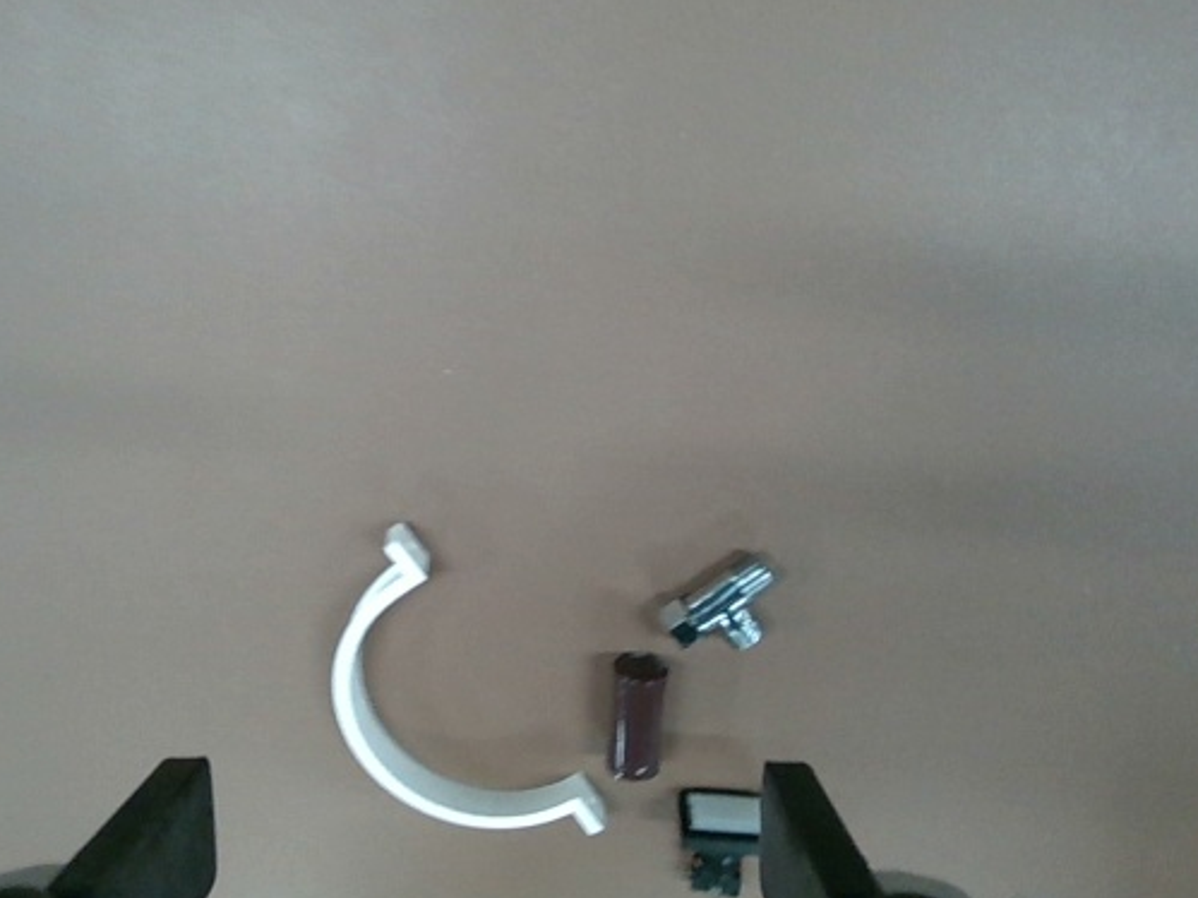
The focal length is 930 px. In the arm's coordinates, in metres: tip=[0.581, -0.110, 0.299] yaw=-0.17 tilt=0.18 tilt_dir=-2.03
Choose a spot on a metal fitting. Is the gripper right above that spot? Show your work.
Metal fitting: pixel (721, 599)
Spot straight below the gripper: (556, 424)
Gap right in the picture: about 0.082 m
Gap up in the picture: about -0.087 m
Picture right, in the arm's axes = (cos(yaw), sin(yaw)) = (cos(-0.17), sin(-0.17)) = (0.986, -0.169)
Picture up, in the arm's axes = (-sin(yaw), cos(yaw)) = (0.169, 0.986)
Move = gap right * picture right + gap up * picture up = 0.082 * (0.986, -0.169) + (-0.087) * (0.169, 0.986) = (0.066, -0.100) m
New position = tip + move = (0.581, -0.110) + (0.066, -0.100) = (0.647, -0.210) m
Length of the move = sqrt(0.066^2 + (-0.100)^2) = 0.120 m
Lined up (within 0.02 m)? 0.120 >= 0.02, so no
